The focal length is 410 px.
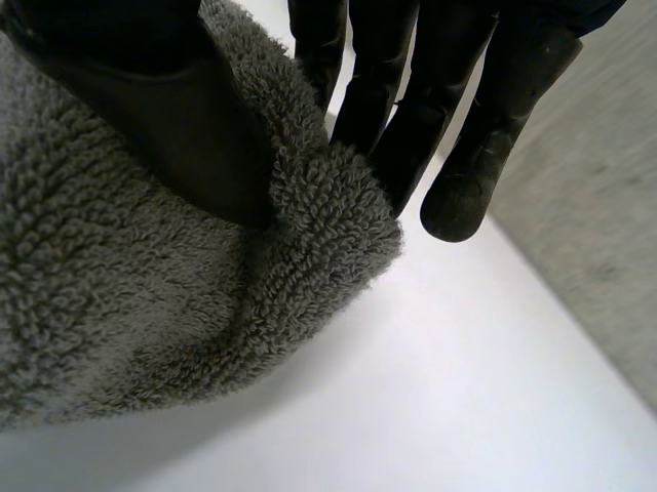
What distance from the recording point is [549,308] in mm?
533

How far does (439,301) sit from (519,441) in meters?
0.142

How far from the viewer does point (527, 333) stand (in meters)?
0.468

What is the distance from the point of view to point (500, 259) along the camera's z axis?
0.538m

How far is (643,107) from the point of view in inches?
19.54

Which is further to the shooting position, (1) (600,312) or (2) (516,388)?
(1) (600,312)

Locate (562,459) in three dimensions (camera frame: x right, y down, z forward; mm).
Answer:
(223, 205, 377)

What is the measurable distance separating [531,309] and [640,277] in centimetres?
14.6

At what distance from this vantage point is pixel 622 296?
52.1 cm

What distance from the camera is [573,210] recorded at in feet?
1.806

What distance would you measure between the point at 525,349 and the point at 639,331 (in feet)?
0.630

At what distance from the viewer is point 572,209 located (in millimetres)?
551

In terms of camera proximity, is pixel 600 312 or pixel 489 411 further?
pixel 600 312

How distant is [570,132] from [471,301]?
296 millimetres

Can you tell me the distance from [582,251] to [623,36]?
0.907ft

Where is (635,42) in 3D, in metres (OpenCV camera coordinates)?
(0.385, -0.248, 0.497)

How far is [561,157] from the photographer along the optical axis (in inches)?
21.89

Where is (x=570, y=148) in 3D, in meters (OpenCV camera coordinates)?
(0.335, -0.129, 0.548)

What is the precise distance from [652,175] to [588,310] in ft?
0.616

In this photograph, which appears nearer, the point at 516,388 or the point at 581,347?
the point at 516,388

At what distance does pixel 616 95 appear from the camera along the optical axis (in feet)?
1.679
